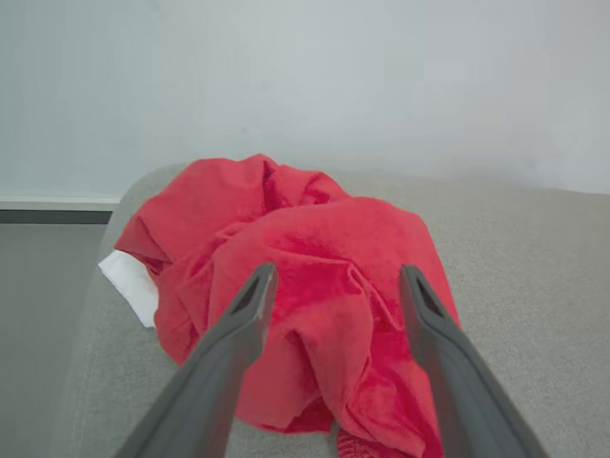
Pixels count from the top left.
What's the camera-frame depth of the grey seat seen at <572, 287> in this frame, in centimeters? 29.8cm.
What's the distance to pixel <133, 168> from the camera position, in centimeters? 60.9cm.
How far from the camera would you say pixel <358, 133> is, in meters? 0.594m.
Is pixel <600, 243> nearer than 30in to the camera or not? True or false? True.
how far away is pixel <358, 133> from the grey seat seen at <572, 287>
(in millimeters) 427mm.
